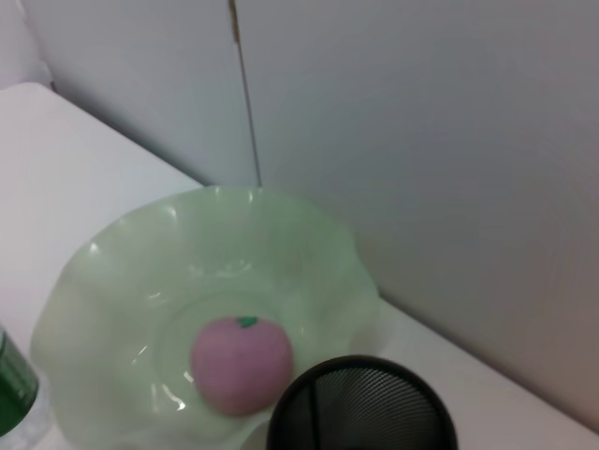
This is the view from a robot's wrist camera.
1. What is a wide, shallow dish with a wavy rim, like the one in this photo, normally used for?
It is normally used for holding or serving fruit or other food.
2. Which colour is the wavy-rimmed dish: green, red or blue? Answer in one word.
Green
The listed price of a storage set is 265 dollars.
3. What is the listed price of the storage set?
The listed price of the storage set is 265 dollars.
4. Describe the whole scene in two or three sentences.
A pale green bowl with a wavy rim sits on a white surface against a light grey wall, holding a pink, round fruit-like object with a small green leaf on top. A black mesh object is in front of it at the bottom of the view, and part of a dark green object shows at the left edge.
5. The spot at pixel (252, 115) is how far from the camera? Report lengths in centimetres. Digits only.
41.3
